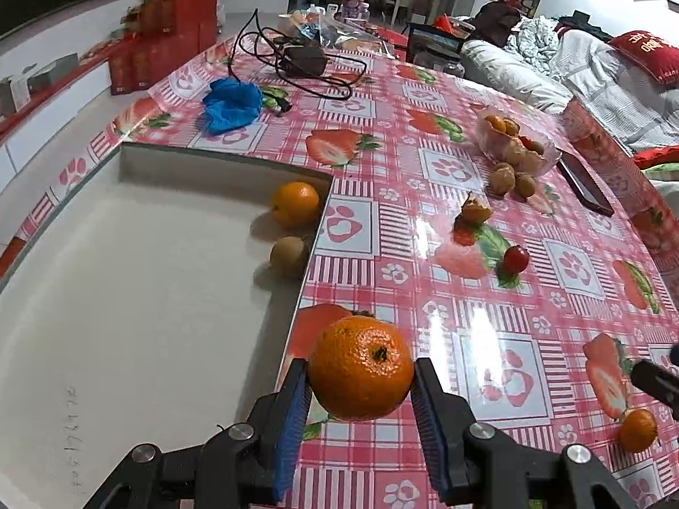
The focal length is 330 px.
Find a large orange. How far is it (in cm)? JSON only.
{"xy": [361, 369], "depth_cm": 9.9}
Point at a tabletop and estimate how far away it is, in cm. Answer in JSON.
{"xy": [441, 312], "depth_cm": 22.8}
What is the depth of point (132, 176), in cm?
24.3
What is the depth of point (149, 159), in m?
0.237
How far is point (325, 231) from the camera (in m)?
0.256
